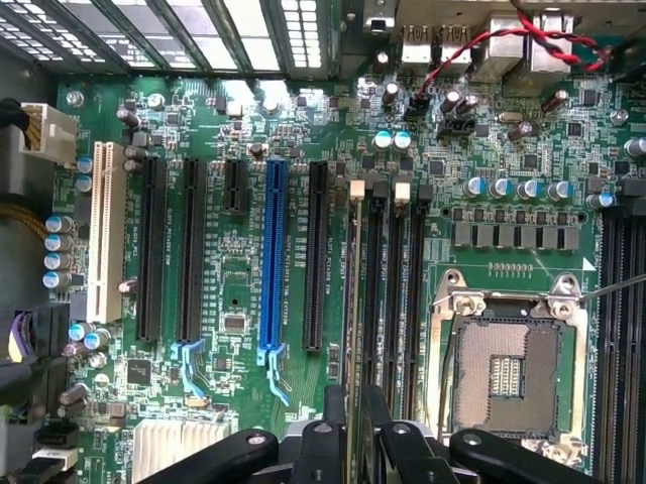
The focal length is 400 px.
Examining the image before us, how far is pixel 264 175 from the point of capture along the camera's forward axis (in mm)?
199

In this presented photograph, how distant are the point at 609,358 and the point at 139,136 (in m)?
0.256

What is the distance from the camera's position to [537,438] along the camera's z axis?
192 millimetres

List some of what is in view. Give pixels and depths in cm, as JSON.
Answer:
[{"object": "CPU socket", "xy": [504, 369], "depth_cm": 19.3}]

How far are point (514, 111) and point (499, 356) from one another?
0.121 metres

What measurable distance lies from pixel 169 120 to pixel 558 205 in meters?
0.199

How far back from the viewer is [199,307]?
19.8 centimetres

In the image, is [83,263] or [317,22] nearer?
[317,22]

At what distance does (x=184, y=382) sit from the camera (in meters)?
0.184

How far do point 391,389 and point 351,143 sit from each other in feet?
0.404

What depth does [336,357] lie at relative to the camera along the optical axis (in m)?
0.197

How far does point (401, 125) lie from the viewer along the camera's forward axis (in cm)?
19.7

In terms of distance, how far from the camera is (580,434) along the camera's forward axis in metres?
0.193

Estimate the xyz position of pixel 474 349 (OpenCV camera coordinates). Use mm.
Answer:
(75, 50, 194)

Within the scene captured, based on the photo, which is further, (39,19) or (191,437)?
(191,437)

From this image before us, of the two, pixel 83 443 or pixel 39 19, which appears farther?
pixel 83 443

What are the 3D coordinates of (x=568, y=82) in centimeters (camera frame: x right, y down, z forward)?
(12.2, -8.1, 19.4)

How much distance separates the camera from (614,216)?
18.7 centimetres
